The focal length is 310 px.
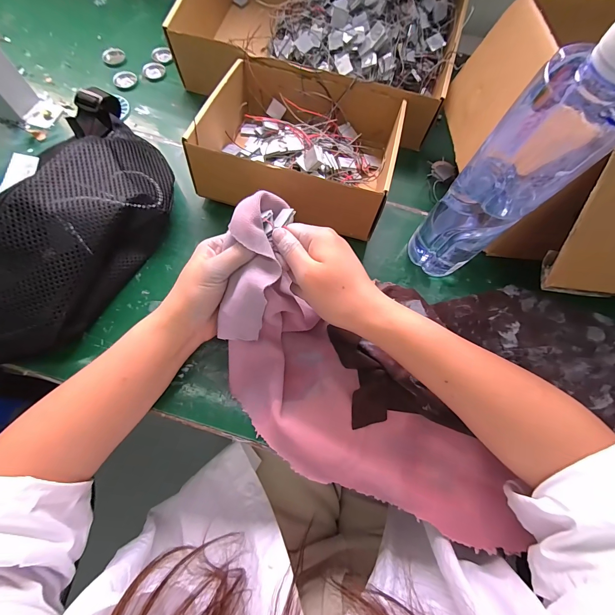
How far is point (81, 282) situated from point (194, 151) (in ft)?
0.536

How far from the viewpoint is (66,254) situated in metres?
0.268

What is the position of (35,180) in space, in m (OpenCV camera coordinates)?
(-0.235, -0.110, 0.267)

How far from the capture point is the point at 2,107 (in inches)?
14.69

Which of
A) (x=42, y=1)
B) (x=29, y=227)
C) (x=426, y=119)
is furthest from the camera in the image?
(x=42, y=1)

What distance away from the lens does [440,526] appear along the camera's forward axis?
275 mm

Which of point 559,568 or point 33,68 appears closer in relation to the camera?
point 559,568

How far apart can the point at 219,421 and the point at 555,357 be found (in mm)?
350

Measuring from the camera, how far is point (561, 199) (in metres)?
0.291

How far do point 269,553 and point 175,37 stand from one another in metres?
0.591

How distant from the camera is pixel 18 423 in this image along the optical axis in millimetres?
235

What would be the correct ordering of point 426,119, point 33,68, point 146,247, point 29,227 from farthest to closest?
1. point 33,68
2. point 426,119
3. point 146,247
4. point 29,227

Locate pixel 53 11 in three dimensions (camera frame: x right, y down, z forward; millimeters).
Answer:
(-407, -475, 495)

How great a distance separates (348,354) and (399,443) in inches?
3.72

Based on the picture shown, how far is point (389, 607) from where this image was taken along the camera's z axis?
0.208m

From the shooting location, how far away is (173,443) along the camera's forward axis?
0.592 meters

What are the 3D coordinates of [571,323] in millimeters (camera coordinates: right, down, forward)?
(286, 17, 335)

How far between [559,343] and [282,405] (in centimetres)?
30.0

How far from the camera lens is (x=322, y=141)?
0.373 metres

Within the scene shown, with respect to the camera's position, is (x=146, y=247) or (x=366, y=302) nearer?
(x=366, y=302)

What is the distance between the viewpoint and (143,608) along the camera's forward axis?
0.646 feet

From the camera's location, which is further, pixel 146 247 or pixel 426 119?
pixel 426 119

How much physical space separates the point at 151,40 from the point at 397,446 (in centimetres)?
67.4
